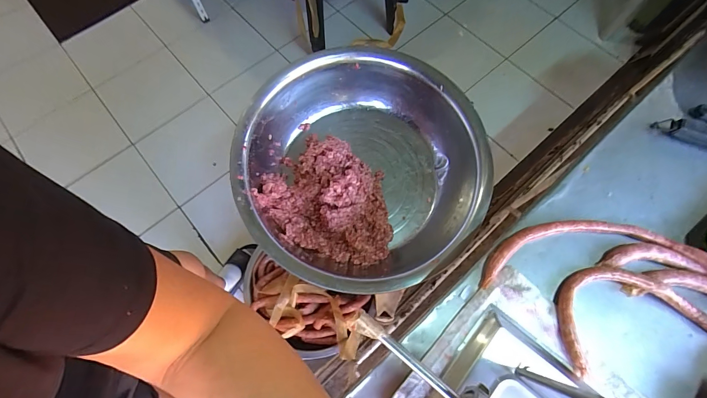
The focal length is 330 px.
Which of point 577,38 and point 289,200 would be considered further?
point 577,38

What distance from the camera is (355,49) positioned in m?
0.860

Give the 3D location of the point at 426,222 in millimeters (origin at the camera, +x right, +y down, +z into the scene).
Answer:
(193, 62, 866)

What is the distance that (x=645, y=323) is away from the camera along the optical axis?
1.822 feet

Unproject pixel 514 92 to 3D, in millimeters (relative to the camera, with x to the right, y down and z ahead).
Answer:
(718, -475, 1466)

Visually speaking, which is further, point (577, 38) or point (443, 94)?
point (577, 38)

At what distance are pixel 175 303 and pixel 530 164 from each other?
56.55 inches

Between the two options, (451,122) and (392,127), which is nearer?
(451,122)

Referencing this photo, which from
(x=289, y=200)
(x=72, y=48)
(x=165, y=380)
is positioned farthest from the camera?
(x=72, y=48)

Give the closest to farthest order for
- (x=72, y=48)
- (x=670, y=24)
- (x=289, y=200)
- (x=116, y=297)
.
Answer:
(x=116, y=297)
(x=289, y=200)
(x=670, y=24)
(x=72, y=48)

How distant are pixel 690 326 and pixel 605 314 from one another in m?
0.141

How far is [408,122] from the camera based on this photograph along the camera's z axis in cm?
93.4

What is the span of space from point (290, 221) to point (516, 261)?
0.492 m

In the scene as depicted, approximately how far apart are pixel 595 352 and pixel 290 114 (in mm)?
818

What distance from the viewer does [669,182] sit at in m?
0.644

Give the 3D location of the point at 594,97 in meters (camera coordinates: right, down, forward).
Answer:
(1.074, -0.451, 1.462)

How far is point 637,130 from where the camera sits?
0.687 metres

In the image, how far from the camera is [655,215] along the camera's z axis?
623 millimetres

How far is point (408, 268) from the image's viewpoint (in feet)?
2.391

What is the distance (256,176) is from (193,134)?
86.2 centimetres

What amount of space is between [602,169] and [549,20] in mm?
1339

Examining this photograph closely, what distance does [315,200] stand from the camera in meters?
0.831

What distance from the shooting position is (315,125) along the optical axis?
3.059ft
